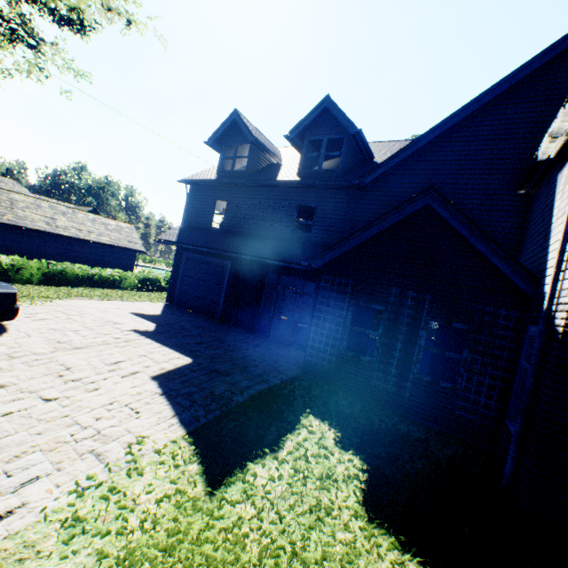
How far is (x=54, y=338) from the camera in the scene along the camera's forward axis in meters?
7.88

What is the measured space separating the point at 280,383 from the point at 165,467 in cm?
386

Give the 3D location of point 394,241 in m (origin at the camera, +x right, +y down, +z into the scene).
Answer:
(3.07, -1.17, 7.89)

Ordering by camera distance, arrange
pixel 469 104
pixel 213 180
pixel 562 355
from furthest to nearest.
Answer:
pixel 213 180 → pixel 469 104 → pixel 562 355

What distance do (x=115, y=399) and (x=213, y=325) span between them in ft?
23.9

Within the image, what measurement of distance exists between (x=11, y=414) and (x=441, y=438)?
329 inches

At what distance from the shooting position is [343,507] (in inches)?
159

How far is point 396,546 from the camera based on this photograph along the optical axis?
3619 mm

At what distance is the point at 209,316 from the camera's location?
14.5 metres

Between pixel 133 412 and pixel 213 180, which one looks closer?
pixel 133 412

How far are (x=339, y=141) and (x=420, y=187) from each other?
18.8ft

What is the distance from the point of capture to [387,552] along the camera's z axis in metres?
3.60

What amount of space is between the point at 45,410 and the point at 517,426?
8.09 meters

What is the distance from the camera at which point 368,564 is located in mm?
3459

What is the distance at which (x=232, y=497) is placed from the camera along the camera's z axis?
3.99 m

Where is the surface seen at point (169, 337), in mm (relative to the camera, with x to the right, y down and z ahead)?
(-3854, 1801, 9523)

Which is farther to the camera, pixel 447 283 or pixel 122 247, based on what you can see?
pixel 122 247

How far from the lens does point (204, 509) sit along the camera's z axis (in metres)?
3.74

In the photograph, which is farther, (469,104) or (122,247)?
(122,247)

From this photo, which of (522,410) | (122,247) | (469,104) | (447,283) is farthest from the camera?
(122,247)

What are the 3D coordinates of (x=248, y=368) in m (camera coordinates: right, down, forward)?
(-1.01, 2.44, 8.16)

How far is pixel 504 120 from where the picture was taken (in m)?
8.95

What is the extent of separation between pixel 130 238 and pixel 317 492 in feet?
91.0
